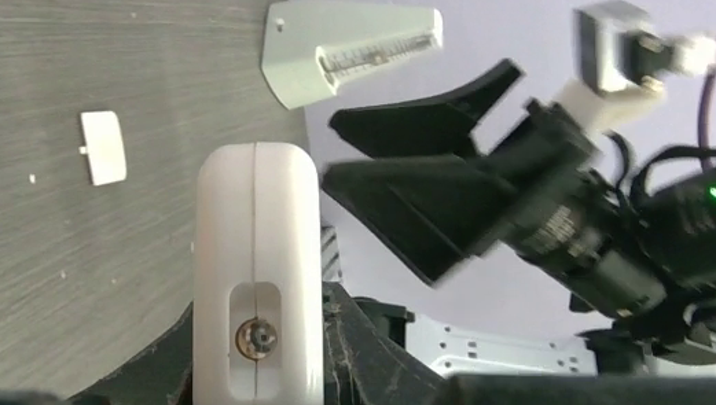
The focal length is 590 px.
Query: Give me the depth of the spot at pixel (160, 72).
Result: Close to 47.2 cm.
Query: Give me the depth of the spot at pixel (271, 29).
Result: Close to 69.9 cm.
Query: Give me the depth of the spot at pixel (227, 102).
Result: Close to 58.8 cm.
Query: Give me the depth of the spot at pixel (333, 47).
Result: Close to 68.0 cm.
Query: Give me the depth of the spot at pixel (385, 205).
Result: Close to 30.1 cm.
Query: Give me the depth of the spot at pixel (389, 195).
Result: Close to 29.9 cm.
